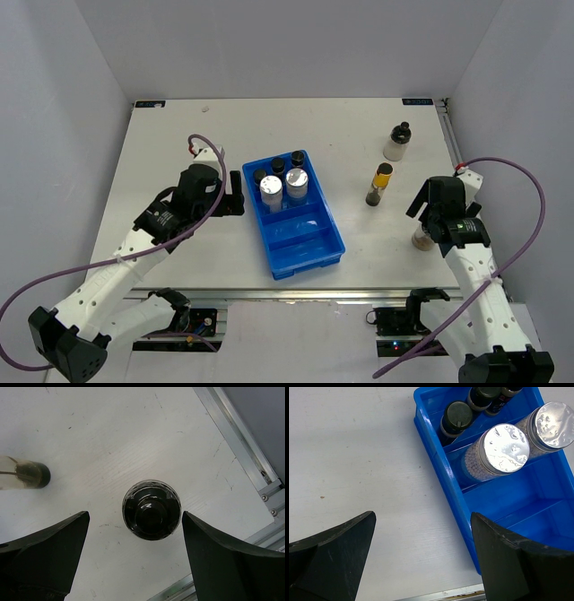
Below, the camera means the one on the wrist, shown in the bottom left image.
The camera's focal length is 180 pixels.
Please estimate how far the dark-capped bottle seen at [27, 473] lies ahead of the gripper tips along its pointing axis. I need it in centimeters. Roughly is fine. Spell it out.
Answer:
eight centimetres
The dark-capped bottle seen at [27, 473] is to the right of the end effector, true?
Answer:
no
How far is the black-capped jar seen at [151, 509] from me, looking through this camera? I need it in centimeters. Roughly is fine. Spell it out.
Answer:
fifteen centimetres
